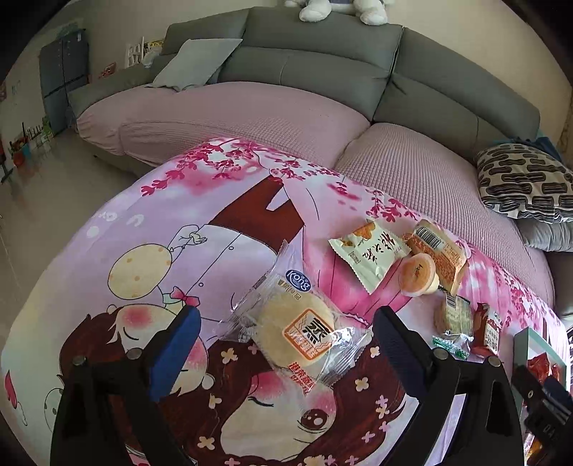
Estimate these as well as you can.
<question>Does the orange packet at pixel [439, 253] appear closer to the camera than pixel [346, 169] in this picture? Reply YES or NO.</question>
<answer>YES.</answer>
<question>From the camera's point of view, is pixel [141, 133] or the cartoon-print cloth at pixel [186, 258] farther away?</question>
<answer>Pixel [141, 133].</answer>
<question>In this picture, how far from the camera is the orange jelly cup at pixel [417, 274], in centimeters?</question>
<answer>19.8 centimeters.</answer>
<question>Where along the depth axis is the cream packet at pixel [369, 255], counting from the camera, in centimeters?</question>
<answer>20.9 centimeters.</answer>
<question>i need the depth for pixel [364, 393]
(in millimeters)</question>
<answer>142 millimeters.</answer>
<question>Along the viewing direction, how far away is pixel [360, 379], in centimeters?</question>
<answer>15.0 centimeters.</answer>
